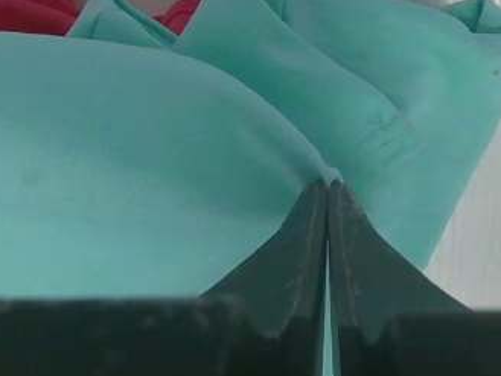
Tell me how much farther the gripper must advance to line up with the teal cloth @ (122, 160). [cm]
1.7 cm.

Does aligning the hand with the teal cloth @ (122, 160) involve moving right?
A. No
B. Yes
A. No

